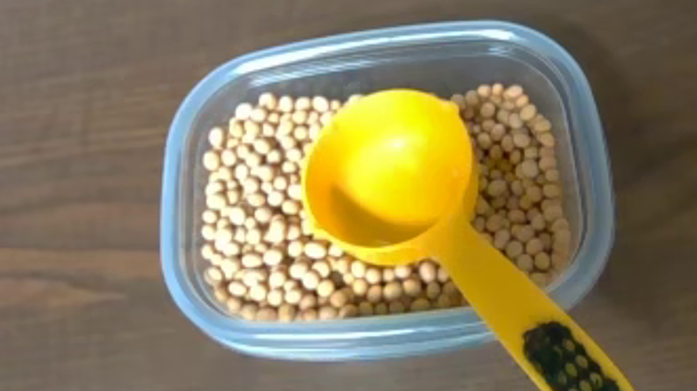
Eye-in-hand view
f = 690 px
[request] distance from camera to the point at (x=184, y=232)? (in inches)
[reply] 10.0 inches.
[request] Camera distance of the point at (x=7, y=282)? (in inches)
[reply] 13.5 inches.
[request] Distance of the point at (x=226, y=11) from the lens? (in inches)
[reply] 14.7 inches.
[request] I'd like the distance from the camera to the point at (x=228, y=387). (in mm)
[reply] 302 millimeters.
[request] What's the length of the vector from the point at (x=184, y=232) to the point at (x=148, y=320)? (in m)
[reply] 0.086 meters.
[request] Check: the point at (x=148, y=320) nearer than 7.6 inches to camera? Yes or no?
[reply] No.
